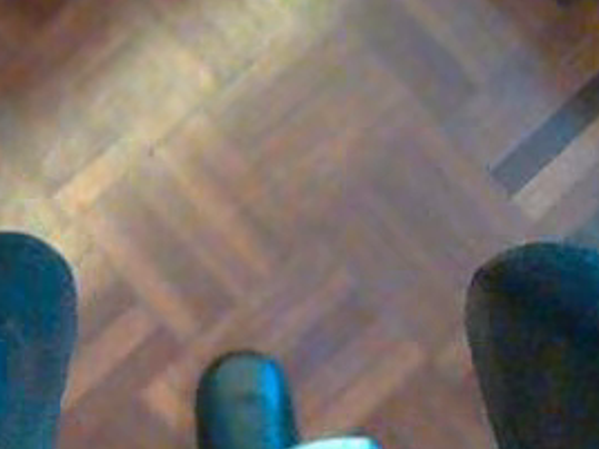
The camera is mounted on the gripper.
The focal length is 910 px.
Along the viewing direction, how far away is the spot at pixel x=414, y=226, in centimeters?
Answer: 67.1
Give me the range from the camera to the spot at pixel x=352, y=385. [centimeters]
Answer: 65.4
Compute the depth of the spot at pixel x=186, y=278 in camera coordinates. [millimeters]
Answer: 651
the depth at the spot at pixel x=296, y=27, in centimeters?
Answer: 67.7
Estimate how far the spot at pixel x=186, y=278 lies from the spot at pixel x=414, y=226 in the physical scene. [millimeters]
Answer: 172
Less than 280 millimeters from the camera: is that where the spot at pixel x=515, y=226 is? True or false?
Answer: false
